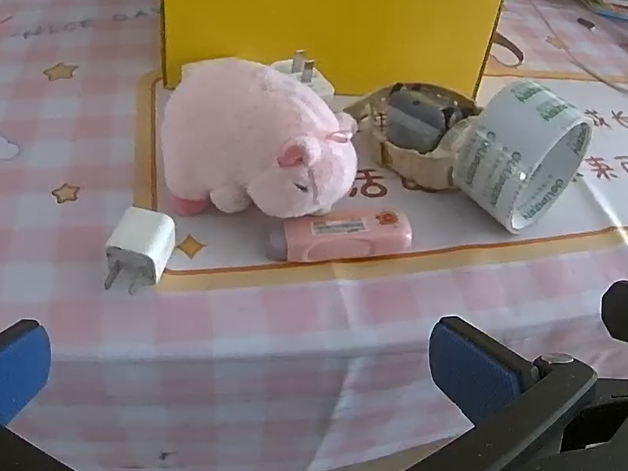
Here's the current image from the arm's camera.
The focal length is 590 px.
Question: Which side of the frame, left or right, would you cut away to lose the white plug while keeping the pink plush pig?
Answer: left

Question: Name the side of the white plug where the pink plush pig is, left or right.
Answer: right

Question: If a label said the pink plush pig is shorter than the white plug, would the label be inaccurate?
Answer: yes

Question: Which of the pink plush pig or the white plug would need the larger backdrop to be photographed in full?
Answer: the pink plush pig

